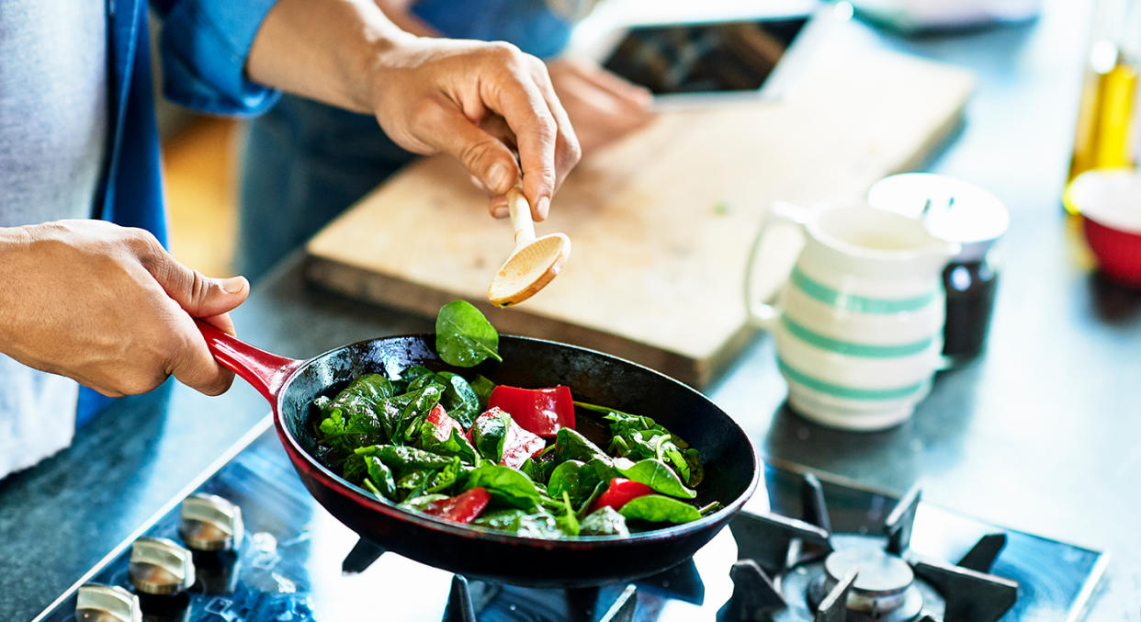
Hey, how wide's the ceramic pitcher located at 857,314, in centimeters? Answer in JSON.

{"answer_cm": 15.7}

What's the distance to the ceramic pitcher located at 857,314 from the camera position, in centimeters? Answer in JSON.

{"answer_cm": 120.1}

